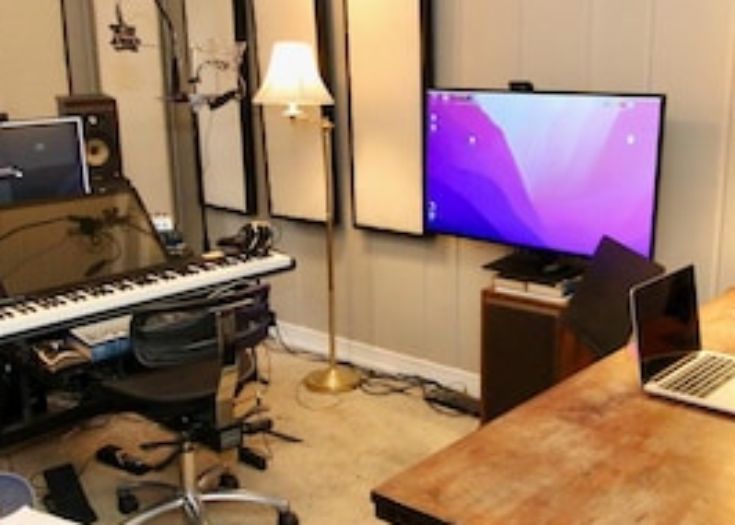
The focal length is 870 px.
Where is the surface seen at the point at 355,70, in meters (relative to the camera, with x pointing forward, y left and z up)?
(3.79, 0.06, 0.84)

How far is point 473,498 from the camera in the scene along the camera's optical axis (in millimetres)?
1556

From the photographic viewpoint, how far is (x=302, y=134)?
4.03 metres

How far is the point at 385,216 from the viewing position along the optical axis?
3846mm

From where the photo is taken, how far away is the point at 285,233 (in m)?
4.35

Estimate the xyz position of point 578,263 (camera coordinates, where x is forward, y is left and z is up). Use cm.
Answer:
(327, -80, -1)

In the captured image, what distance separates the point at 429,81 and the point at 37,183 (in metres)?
1.66

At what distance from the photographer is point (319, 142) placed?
157 inches

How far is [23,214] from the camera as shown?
3003mm

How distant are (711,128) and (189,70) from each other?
8.78ft

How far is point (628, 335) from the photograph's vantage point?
252cm

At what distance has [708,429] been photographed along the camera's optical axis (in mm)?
1802

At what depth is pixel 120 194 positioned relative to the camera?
3.30 metres

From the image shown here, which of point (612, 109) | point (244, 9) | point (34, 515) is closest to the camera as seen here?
point (34, 515)

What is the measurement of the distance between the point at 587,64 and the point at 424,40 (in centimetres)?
69

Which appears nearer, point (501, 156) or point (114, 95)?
point (501, 156)

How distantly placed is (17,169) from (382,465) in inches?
73.0

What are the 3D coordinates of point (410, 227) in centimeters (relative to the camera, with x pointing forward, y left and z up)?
(376, -18, 15)

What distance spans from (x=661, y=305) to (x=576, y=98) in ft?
3.91

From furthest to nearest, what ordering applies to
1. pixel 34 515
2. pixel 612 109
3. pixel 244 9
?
1. pixel 244 9
2. pixel 612 109
3. pixel 34 515

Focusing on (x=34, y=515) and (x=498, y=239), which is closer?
(x=34, y=515)

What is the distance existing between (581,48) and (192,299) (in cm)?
166

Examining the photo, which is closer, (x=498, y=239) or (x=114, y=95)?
(x=498, y=239)
